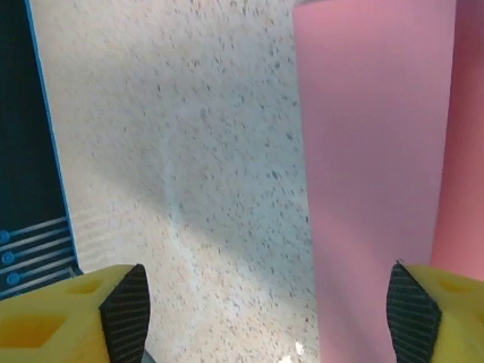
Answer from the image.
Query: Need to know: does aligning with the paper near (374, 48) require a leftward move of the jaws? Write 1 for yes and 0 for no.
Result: 0
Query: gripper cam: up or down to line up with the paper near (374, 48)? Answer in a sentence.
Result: Shift up, then it points at the paper near (374, 48).
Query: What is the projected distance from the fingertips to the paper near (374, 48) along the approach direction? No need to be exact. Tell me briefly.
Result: Roughly 10 centimetres ahead of the tips.
